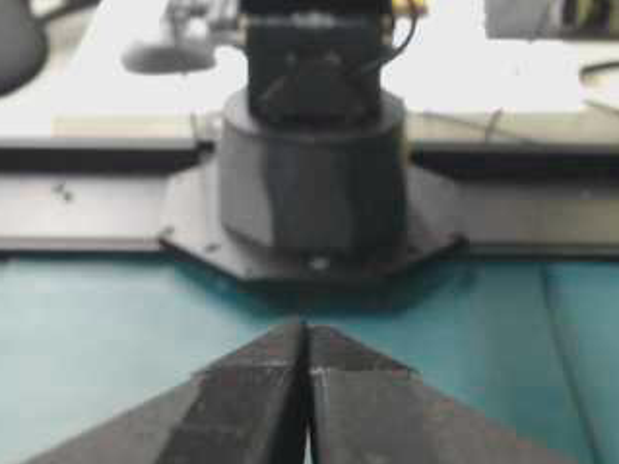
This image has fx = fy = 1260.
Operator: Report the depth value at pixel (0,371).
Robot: 25.0 inches.
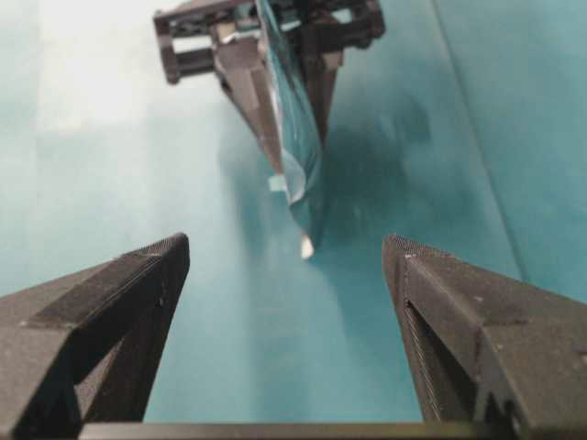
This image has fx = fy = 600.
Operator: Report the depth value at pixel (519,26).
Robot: 18.5 inches.
